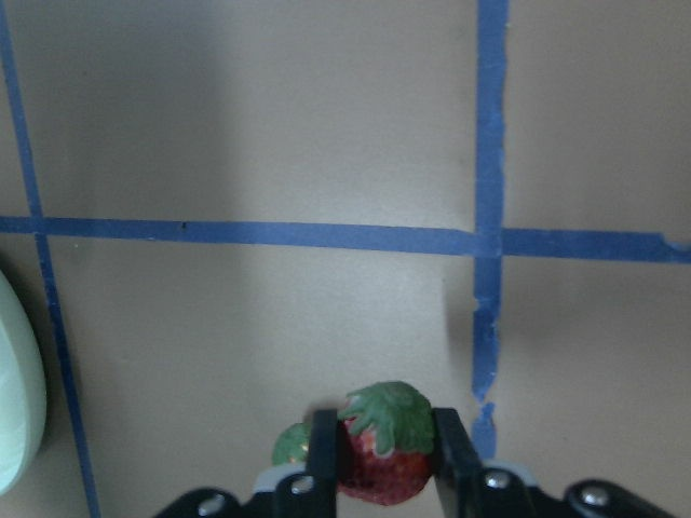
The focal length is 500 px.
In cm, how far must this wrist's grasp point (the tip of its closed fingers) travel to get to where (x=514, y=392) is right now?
6.0

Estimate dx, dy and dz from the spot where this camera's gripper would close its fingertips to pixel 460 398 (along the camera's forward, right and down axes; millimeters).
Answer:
(39, 33, -3)

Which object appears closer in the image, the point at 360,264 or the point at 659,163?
the point at 659,163

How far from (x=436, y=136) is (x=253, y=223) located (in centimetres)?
8.7

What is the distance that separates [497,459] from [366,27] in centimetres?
17.2

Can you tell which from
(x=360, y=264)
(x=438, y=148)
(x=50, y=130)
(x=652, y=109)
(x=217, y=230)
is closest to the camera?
(x=652, y=109)

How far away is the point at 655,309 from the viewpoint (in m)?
0.17

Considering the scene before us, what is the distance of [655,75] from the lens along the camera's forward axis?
0.494ft

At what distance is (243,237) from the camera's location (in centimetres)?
22.2

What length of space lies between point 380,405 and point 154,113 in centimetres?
16.5

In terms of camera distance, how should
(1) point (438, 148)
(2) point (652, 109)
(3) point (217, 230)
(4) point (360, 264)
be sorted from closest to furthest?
1. (2) point (652, 109)
2. (1) point (438, 148)
3. (4) point (360, 264)
4. (3) point (217, 230)

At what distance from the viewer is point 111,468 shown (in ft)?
0.97

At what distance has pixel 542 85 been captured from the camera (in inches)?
6.41

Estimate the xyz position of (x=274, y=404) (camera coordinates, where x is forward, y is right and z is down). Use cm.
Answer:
(23.7, -3.4, 6.8)

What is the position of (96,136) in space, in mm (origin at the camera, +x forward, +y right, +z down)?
(242, -121, -60)

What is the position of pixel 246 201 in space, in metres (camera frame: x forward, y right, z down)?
(0.217, -0.043, -0.026)

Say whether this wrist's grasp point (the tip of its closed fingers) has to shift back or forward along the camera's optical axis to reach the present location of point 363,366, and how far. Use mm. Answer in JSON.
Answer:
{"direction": "forward", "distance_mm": 53}

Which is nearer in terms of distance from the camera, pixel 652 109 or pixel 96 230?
pixel 652 109

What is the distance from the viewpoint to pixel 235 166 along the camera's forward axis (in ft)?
0.70

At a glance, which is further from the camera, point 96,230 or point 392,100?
point 96,230

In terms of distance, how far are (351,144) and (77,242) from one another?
164mm

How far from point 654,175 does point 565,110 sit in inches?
1.35

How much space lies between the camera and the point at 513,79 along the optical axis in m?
0.17

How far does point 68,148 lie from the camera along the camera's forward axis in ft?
0.82

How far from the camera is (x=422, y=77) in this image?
177 millimetres

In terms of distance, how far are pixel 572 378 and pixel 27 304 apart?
289 mm

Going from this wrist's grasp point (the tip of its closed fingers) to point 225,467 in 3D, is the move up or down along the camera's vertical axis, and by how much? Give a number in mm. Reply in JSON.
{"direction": "down", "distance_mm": 50}
